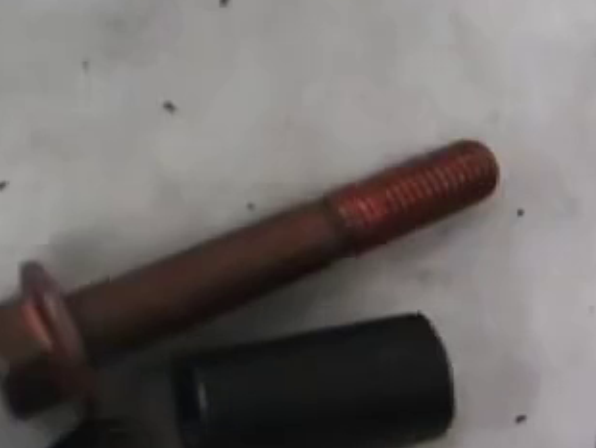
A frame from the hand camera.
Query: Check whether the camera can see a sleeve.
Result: Yep
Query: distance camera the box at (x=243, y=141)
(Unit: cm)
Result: I can't see the box here.
